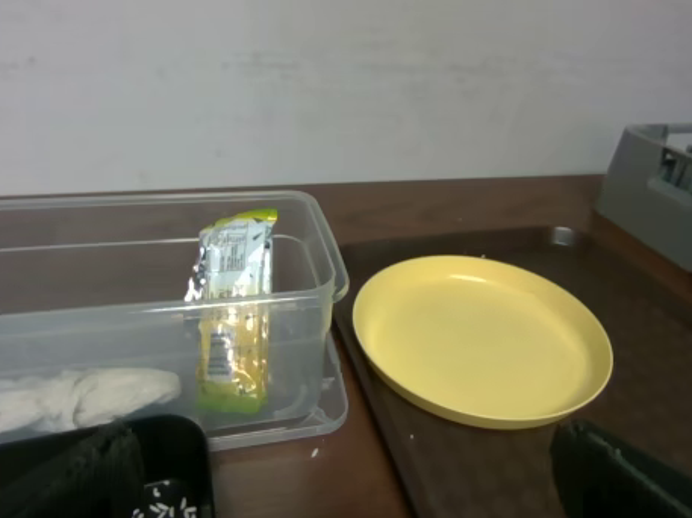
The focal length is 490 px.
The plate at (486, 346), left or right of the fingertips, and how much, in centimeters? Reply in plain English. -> The left/right gap between the gripper fingers and the plate at (486, 346) measures 10.6 cm right.
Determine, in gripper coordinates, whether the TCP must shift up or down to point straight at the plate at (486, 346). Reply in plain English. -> For pointing at the plate at (486, 346), the required vertical shift in the end effector's frame is down.
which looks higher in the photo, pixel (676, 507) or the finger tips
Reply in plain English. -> In the photo, the finger tips appear higher than pixel (676, 507).
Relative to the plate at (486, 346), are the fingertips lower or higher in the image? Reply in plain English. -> The fingertips are lower in the image.
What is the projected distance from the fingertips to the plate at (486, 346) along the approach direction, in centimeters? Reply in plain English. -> The gripper's remaining advance to be level with the plate at (486, 346) is 23.4 cm.
